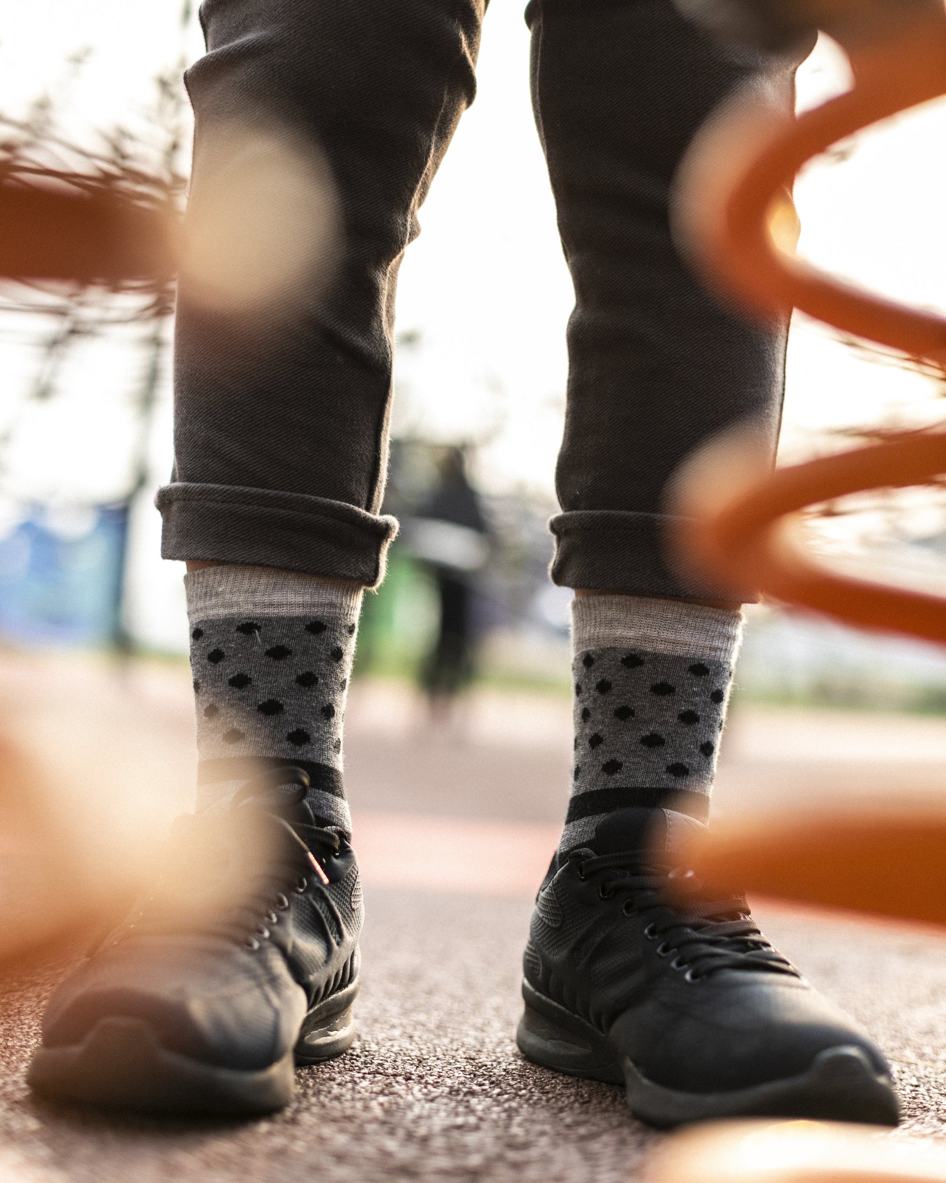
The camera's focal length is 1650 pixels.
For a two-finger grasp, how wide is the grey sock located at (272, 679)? 89 mm
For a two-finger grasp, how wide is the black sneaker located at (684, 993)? 114 mm
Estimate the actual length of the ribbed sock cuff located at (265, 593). 100 mm
